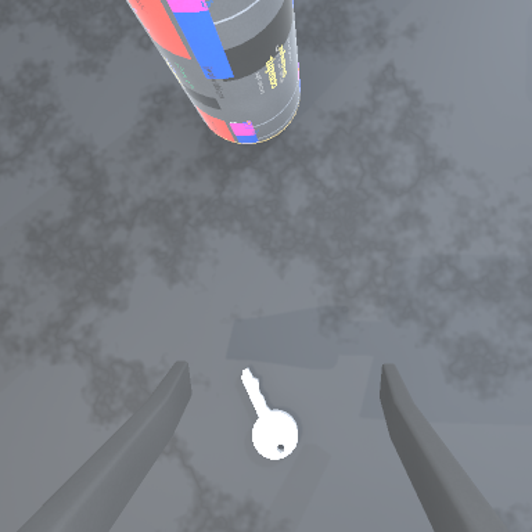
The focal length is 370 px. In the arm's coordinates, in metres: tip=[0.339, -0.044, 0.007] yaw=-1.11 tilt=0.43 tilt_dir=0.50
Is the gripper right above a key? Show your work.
Key: pixel (269, 424)
Going straight down, the gripper lands at: (290, 367)
Gap right in the image ≈ -0.008 m
Gap up in the image ≈ -0.026 m
Image right, in the arm's axes = (cos(yaw), sin(yaw)) = (cos(-1.11), sin(-1.11)) = (0.445, -0.896)
Image up, in the arm's axes = (-sin(yaw), cos(yaw)) = (0.896, 0.445)
Move = gap right × image right + gap up × image up = -0.008 × (0.445, -0.896) + (-0.026) × (0.896, 0.445) = (-0.027, -0.004) m
Goal = tip + move = (0.339, -0.044) + (-0.027, -0.004) = (0.312, -0.048) m
Distance to move = √((-0.027)² + (-0.004)²) = 0.027 m
Lined up (within 0.02 m)? 0.027 ≥ 0.02, so no
